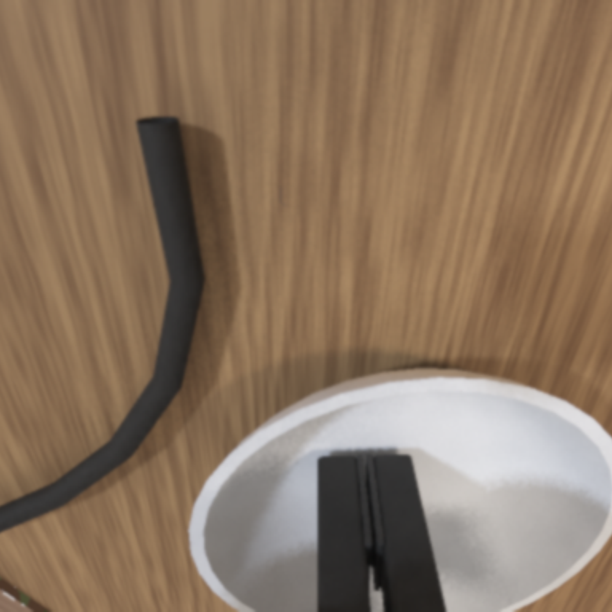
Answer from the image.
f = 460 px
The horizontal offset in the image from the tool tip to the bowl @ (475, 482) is 3.3 cm to the right.
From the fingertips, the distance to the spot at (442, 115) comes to 8.7 cm.
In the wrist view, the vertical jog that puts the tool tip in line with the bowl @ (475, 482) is 1.0 cm down.
